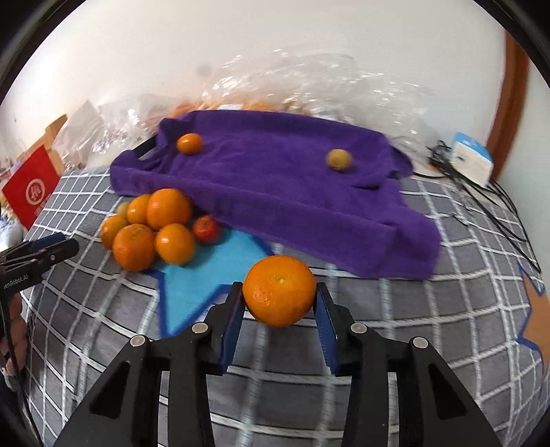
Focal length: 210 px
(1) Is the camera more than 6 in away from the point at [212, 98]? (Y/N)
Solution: Y
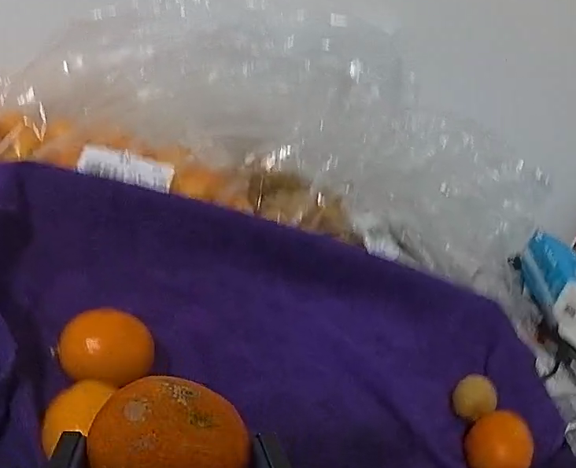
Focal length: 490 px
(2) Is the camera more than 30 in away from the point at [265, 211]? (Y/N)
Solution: N
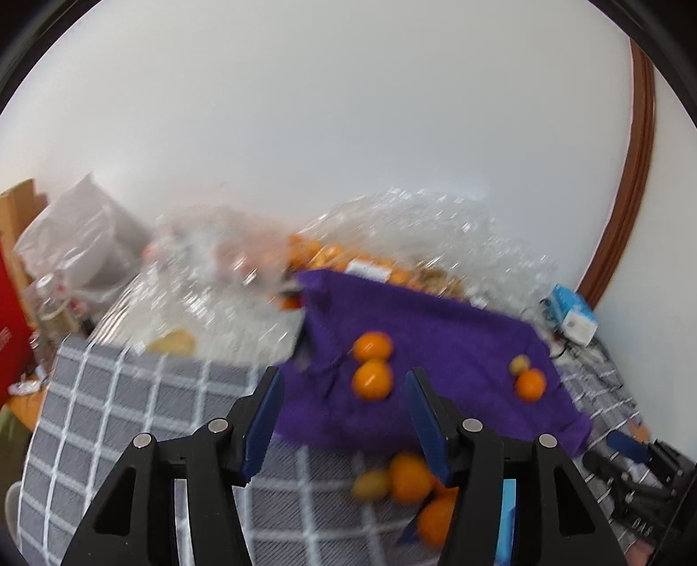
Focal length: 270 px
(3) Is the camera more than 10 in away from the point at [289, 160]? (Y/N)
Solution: Y
